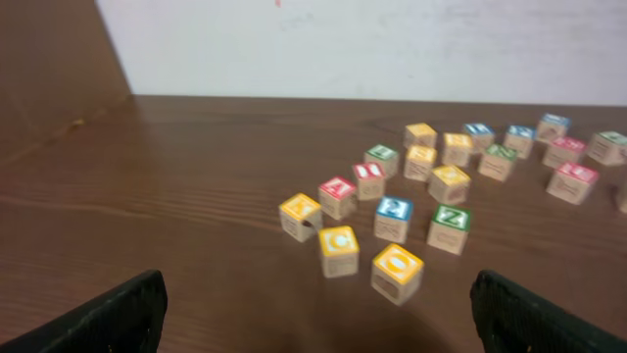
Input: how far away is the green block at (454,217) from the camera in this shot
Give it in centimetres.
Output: 29.0
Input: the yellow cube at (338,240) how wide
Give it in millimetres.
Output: 31
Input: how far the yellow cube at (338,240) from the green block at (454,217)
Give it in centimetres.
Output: 11.0
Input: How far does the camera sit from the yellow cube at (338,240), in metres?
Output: 0.273
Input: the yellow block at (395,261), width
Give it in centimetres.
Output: 3.0
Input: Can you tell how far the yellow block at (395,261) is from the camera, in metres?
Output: 0.253
